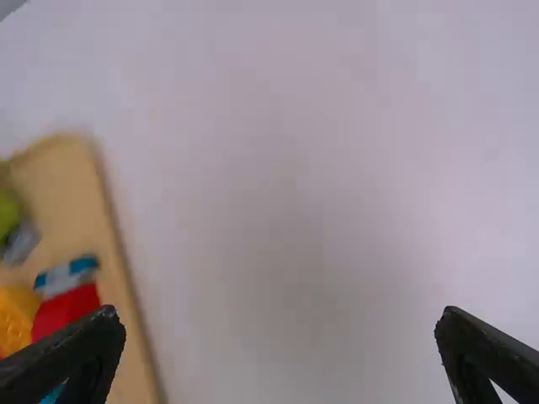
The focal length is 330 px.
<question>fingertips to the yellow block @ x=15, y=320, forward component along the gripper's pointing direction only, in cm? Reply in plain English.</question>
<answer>9.4 centimetres more.</answer>
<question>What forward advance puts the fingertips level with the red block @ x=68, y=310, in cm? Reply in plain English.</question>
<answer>Approximately 8.8 centimetres.</answer>
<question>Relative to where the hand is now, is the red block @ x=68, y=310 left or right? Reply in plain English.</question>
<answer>Should be left.</answer>
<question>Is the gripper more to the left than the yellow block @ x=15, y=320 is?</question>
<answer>no</answer>
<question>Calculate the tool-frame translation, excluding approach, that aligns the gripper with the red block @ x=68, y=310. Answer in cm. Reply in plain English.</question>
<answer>Aligning the claw with the red block @ x=68, y=310 in the gripper's own frame takes 13.4 centimetres to the left and 8.1 centimetres down.</answer>
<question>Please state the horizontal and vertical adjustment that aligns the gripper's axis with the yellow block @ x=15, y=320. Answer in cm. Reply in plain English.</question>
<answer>Move 17.8 centimetres to the left and 9.5 centimetres down.</answer>
